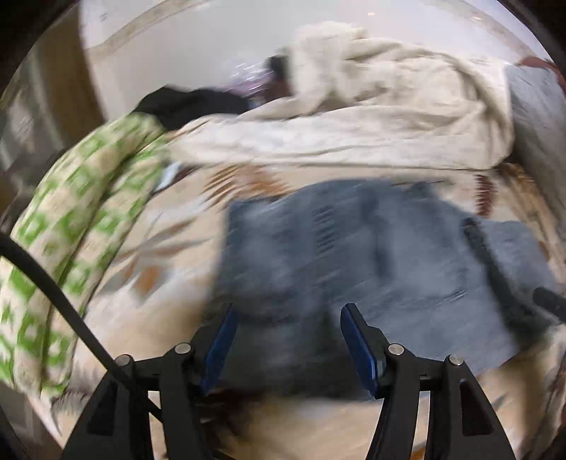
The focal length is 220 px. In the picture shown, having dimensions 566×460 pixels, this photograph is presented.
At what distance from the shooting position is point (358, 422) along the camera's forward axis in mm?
113

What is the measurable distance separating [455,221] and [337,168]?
0.621 ft

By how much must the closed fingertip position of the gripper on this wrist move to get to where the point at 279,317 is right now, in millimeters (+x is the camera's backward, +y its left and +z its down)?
(-27, 5, 18)

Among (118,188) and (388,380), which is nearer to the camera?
(388,380)

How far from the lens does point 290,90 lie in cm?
33.2

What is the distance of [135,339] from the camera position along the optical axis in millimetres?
160

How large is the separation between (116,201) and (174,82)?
0.70 metres

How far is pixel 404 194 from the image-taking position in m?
0.23

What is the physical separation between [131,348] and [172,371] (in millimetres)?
154

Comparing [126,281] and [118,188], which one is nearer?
[126,281]

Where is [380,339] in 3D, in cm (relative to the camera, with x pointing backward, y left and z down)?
(-8.0, -4.0, 3.9)

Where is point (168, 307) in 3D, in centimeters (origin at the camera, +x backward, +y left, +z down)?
(-18.2, 11.3, 5.8)

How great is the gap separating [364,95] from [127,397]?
526mm

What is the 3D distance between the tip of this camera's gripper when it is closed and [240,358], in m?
0.06

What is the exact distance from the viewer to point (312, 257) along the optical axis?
0.18 meters

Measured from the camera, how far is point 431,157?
30.9 centimetres

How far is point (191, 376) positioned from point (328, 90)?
46.3 centimetres

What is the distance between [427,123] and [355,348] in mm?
478

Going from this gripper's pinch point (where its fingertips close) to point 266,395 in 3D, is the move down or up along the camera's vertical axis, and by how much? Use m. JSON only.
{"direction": "down", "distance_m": 0.074}

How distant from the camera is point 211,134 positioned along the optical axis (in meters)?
0.34

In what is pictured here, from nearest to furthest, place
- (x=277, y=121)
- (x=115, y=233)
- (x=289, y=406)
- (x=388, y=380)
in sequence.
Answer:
(x=388, y=380) → (x=289, y=406) → (x=115, y=233) → (x=277, y=121)

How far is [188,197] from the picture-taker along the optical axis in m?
0.29

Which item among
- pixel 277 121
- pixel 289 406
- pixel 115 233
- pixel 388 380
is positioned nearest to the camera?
pixel 388 380

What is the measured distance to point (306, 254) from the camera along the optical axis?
0.18 meters

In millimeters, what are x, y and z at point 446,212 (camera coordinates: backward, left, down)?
(-217, -204, -44)

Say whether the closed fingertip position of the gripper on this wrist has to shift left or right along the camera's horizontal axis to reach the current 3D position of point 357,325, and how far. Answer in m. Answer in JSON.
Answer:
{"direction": "right", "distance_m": 0.033}

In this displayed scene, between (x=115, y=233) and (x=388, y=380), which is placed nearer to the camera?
(x=388, y=380)
